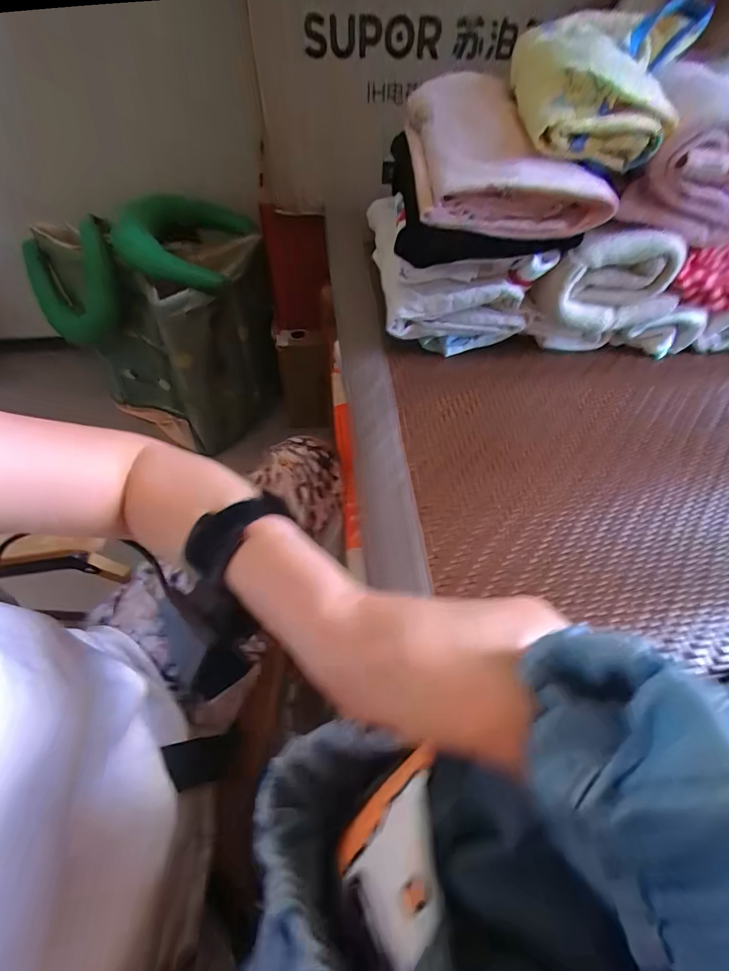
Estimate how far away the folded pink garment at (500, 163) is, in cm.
33.7
